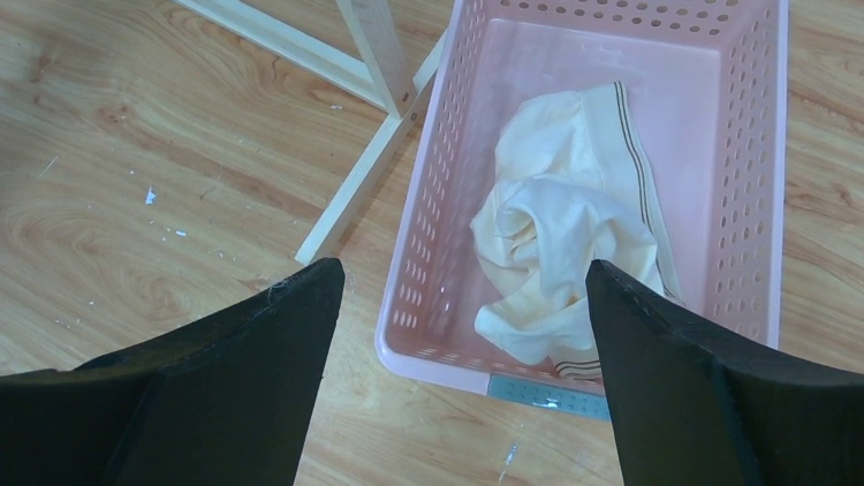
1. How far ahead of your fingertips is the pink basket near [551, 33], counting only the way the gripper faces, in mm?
About 288 mm
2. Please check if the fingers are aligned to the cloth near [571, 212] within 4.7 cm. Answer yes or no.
No
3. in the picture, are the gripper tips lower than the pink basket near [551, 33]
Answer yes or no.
Yes
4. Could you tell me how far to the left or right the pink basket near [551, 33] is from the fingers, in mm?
60 mm to the right
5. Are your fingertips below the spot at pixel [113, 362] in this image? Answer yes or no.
No
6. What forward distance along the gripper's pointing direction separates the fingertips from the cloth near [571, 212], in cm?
About 7.1 cm
